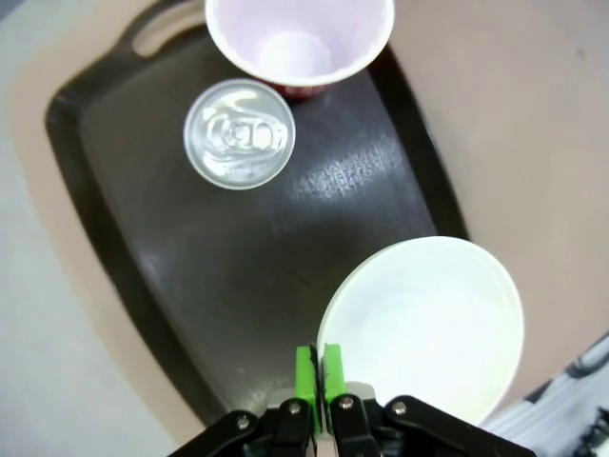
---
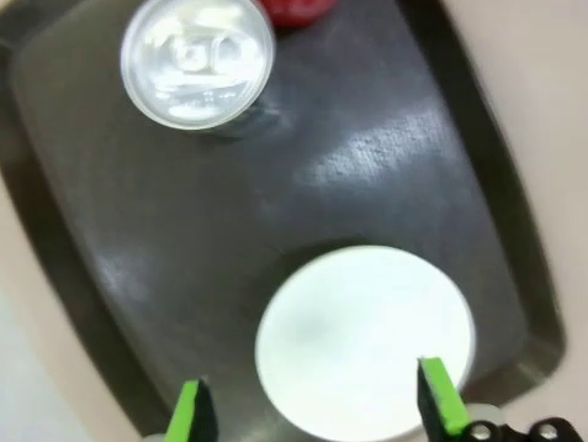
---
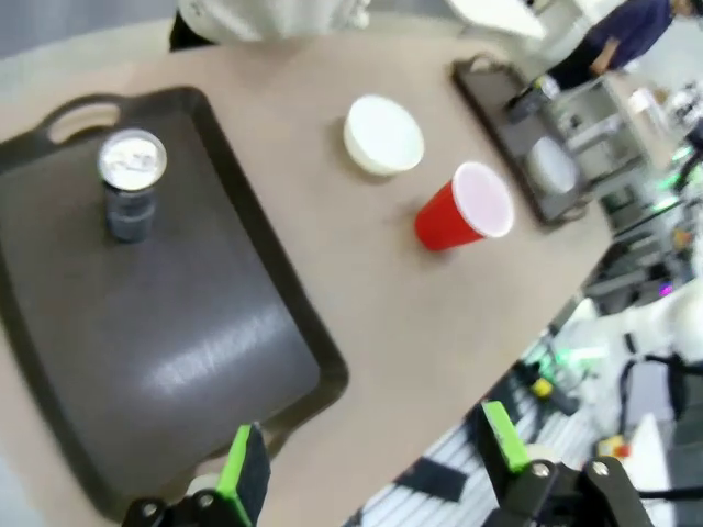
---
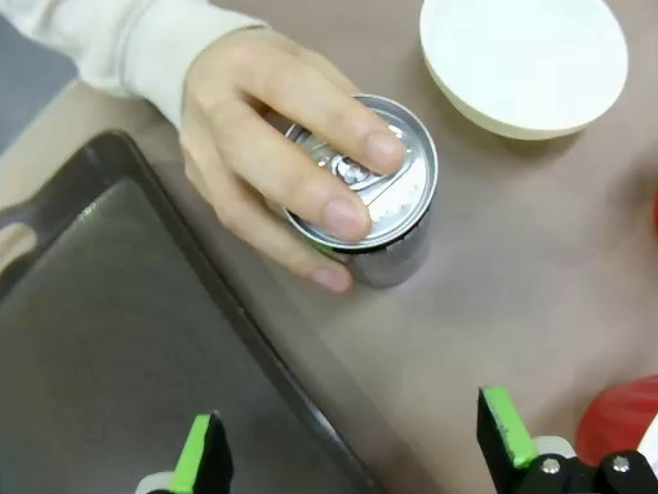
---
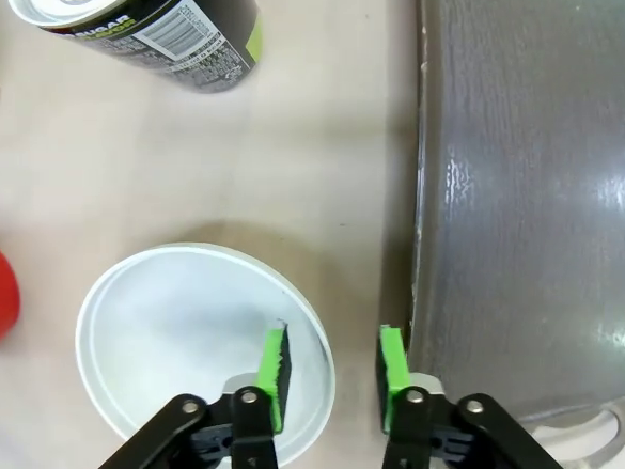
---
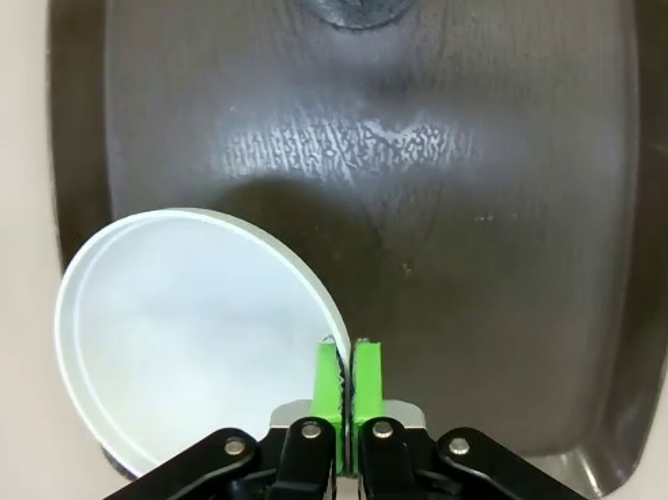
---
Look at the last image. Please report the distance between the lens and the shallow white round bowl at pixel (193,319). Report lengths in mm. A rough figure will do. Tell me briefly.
Roughly 176 millimetres.
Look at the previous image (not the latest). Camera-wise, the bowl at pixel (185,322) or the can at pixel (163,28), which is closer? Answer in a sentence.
The can is nearer.
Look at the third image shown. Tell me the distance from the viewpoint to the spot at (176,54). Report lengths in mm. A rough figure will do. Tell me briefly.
Depth: 429 millimetres.
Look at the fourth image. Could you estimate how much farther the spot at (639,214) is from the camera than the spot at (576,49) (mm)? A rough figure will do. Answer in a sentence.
It's 40 millimetres deeper.
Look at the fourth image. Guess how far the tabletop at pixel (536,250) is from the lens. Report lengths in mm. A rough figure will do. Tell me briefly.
Roughly 243 millimetres from the viewpoint.
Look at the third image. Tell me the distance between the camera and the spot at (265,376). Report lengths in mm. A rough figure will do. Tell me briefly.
Estimated at 395 millimetres.
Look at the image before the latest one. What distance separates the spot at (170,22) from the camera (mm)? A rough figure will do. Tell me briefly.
About 80 millimetres from the camera.
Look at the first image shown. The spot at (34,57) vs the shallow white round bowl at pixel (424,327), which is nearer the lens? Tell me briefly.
Closer: the shallow white round bowl at pixel (424,327)
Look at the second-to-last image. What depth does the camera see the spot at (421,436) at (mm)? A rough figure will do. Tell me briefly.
Roughly 81 millimetres.
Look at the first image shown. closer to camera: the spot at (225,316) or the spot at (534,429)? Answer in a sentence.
The spot at (225,316) sits closer.
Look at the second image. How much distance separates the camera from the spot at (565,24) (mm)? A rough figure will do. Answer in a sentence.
The camera is 244 millimetres from the spot at (565,24).
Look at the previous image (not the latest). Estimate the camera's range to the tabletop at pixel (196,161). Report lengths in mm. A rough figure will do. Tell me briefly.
Around 176 millimetres.
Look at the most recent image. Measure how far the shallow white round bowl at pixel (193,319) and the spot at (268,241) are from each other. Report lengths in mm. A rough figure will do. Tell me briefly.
51 millimetres or so.
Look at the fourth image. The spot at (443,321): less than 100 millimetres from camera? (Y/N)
N
